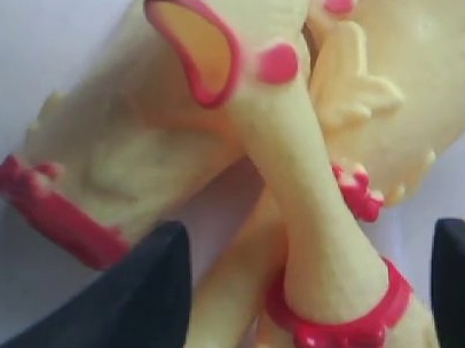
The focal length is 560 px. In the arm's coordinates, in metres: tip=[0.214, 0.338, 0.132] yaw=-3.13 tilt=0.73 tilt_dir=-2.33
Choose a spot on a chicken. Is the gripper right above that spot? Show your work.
Chicken: at (119, 150)
Going straight down, the gripper lands at: (119, 222)
Error right in the image ≈ -0.022 m
Error up in the image ≈ 0.026 m
Image right, in the arm's axes = (cos(yaw), sin(yaw)) = (cos(-3.13), sin(-3.13)) = (-1.000, -0.012)
Image up, in the arm's axes = (-sin(yaw), cos(yaw)) = (0.012, -1.000)
Move = error right × image right + error up × image up = -0.022 × (-1.000, -0.012) + 0.026 × (0.012, -1.000) = (0.022, -0.026) m
Target = tip + move = (0.214, 0.338) + (0.022, -0.026) = (0.236, 0.312) m
Distance to move = √(0.022² + (-0.026)²) = 0.034 m
Lined up (within 0.02 m)? 0.034 ≥ 0.02, so no
